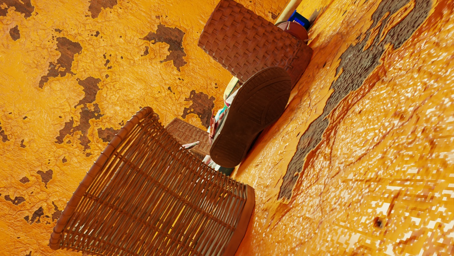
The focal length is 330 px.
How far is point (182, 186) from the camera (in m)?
1.096
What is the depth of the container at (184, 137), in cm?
102.3
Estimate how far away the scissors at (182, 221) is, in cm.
91.2
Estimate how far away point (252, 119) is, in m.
0.614
